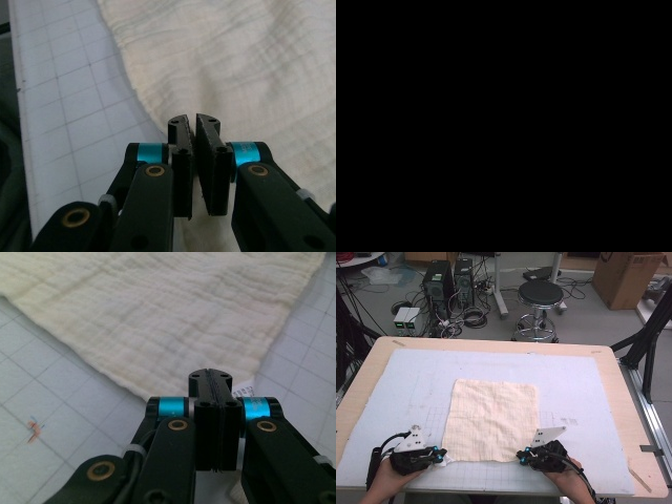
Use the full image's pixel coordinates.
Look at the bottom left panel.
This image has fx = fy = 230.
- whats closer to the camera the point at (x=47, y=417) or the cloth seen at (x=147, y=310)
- The point at (x=47, y=417).
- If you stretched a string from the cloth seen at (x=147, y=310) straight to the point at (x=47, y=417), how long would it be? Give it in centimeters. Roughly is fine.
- Roughly 9 centimeters.
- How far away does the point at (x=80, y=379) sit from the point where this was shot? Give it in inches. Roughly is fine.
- Roughly 5 inches.
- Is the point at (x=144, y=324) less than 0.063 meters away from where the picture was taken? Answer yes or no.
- No.
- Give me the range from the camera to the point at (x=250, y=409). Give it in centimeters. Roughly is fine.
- Roughly 8 centimeters.
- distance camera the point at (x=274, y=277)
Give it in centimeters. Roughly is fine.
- Roughly 18 centimeters.
